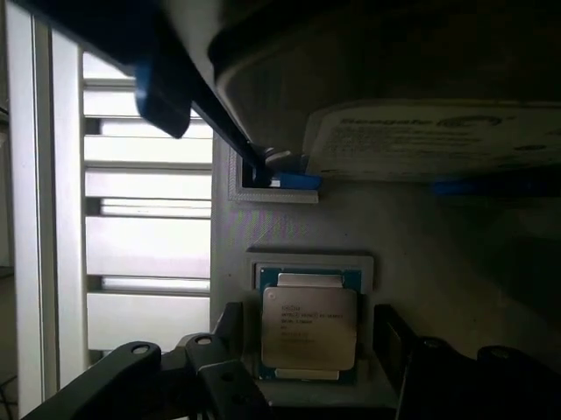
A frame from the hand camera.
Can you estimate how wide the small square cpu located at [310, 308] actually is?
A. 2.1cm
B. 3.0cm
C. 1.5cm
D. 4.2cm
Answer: D. 4.2cm
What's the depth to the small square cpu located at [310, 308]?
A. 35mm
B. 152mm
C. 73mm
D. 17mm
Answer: B. 152mm
